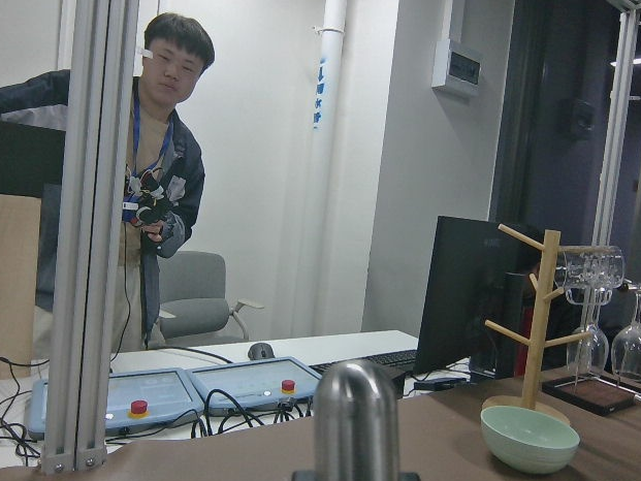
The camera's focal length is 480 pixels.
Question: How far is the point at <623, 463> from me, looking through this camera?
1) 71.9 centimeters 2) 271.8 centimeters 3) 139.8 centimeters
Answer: 1

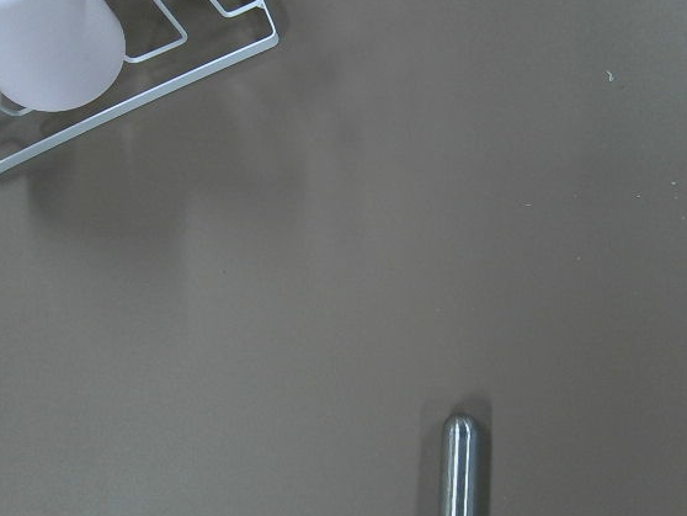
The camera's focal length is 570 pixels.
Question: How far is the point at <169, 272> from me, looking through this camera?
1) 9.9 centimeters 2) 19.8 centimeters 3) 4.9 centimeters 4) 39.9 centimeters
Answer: 4

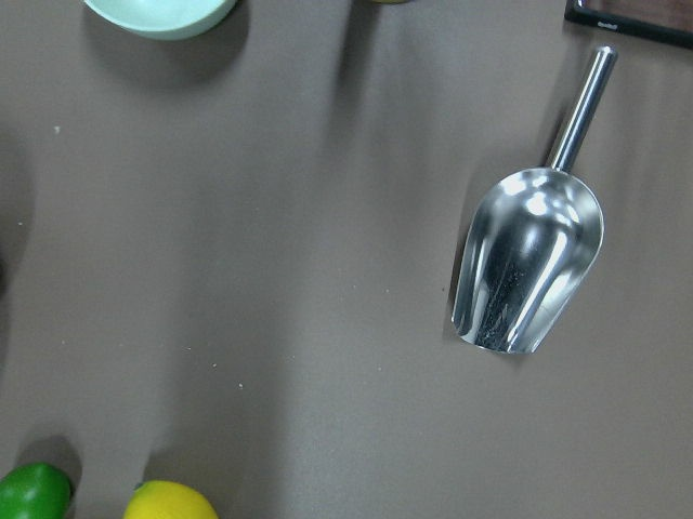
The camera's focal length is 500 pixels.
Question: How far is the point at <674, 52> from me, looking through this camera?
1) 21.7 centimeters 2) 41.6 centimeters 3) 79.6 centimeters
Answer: 2

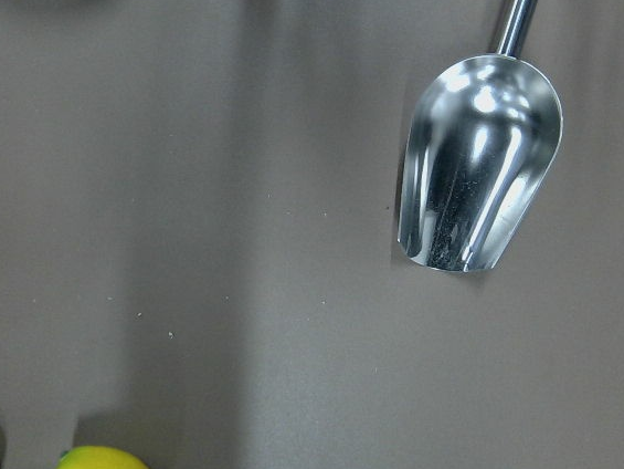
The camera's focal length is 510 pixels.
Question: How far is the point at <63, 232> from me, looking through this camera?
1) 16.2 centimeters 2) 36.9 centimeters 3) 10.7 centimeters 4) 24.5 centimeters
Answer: 2

